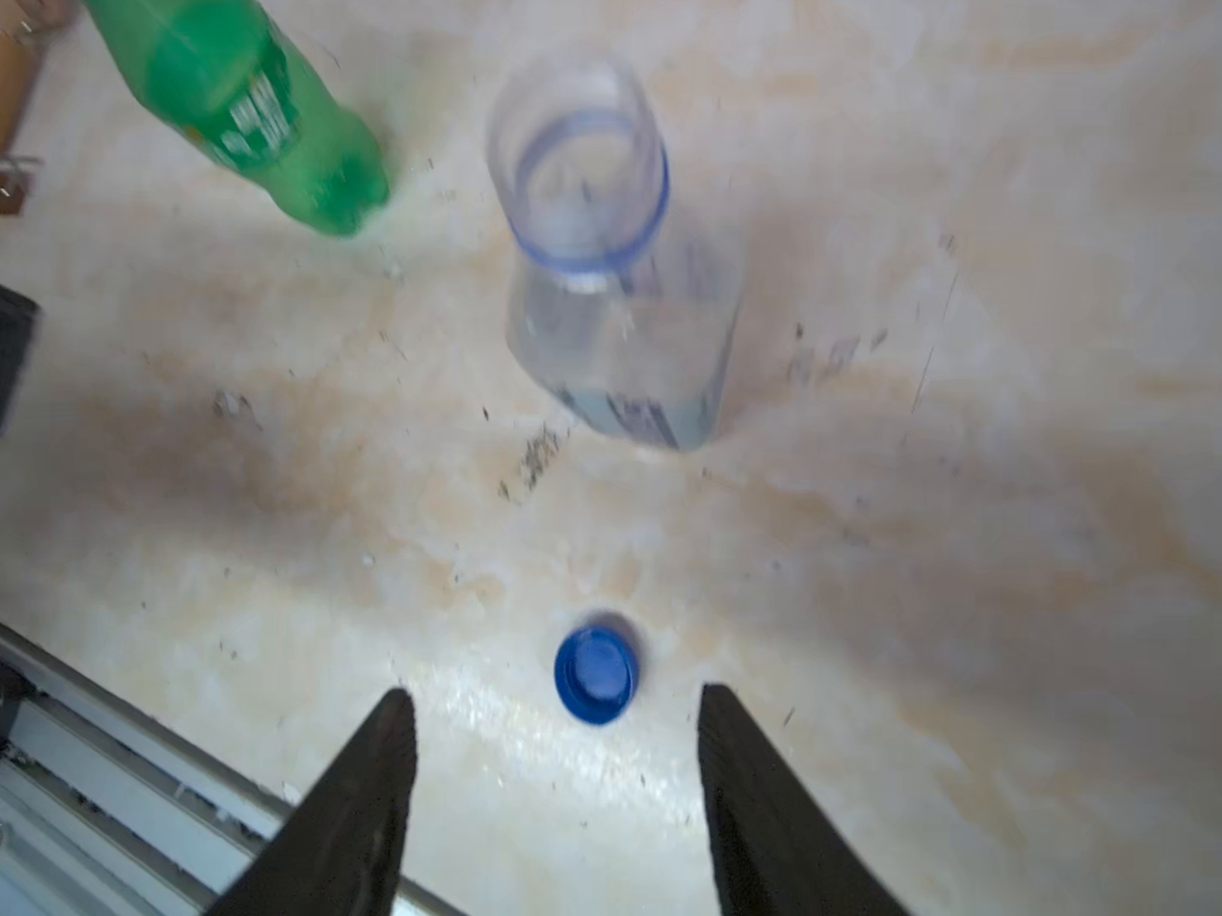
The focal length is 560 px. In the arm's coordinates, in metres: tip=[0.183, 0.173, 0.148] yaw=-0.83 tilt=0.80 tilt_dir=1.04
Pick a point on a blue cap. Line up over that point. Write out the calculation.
Blue cap: at (593, 666)
Going straight down, the gripper lands at: (660, 651)
Error right in the image ≈ -0.027 m
Error up in the image ≈ -0.006 m
Image right, in the arm's axes = (cos(yaw), sin(yaw)) = (cos(-0.83), sin(-0.83)) = (0.675, -0.738)
Image up, in the arm's axes = (-sin(yaw), cos(yaw)) = (0.738, 0.675)
Move = error right · image right + error up · image up = -0.027 · (0.675, -0.738) + (-0.006) · (0.738, 0.675) = (-0.023, 0.016) m
Target = tip + move = (0.183, 0.173) + (-0.023, 0.016) = (0.160, 0.189) m
Distance to move = √((-0.023)² + 0.016²) = 0.028 m
Already lined up (within 0.02 m)? 0.028 ≥ 0.02, so no
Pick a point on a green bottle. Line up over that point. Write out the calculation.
Green bottle: at (214, 71)
Going straight down, the gripper lands at: (660, 651)
Error right in the image ≈ -0.152 m
Error up in the image ≈ 0.201 m
Image right, in the arm's axes = (cos(yaw), sin(yaw)) = (cos(-0.83), sin(-0.83)) = (0.675, -0.738)
Image up, in the arm's axes = (-sin(yaw), cos(yaw)) = (0.738, 0.675)
Move = error right · image right + error up · image up = -0.152 · (0.675, -0.738) + 0.201 · (0.738, 0.675) = (0.046, 0.248) m
Target = tip + move = (0.183, 0.173) + (0.046, 0.248) = (0.229, 0.421) m
Distance to move = √(0.046² + 0.248²) = 0.252 m
Already lined up (within 0.02 m)? 0.252 ≥ 0.02, so no
